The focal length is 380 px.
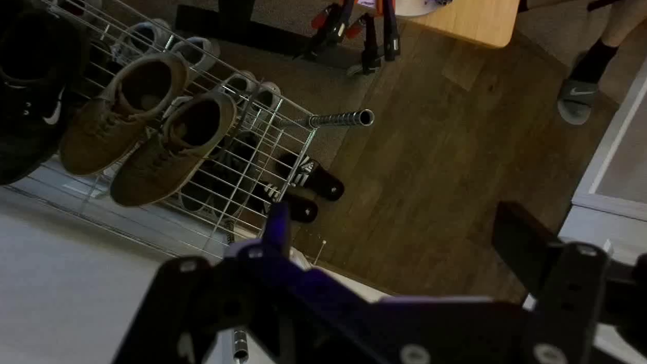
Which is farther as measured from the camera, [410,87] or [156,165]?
[410,87]

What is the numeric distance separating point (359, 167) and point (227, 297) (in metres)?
1.402

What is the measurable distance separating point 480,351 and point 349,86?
4.694 ft

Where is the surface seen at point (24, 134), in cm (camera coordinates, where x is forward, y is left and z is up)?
(67.2, 52.9, 8.4)

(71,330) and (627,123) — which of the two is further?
(627,123)

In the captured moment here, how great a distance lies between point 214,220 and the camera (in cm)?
103.4

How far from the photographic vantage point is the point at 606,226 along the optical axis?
5.690 ft

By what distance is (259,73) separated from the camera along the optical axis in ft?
4.461

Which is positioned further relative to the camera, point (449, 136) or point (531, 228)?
point (449, 136)

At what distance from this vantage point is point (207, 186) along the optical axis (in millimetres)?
958

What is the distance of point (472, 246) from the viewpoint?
1693 millimetres

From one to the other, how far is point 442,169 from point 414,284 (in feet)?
1.668

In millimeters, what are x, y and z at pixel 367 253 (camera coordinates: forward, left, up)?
(1560, -183, -293)

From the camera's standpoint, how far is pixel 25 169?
697mm

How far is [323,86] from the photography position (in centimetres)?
142.5

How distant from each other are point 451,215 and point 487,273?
0.347 m

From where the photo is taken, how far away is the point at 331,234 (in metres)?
1.508
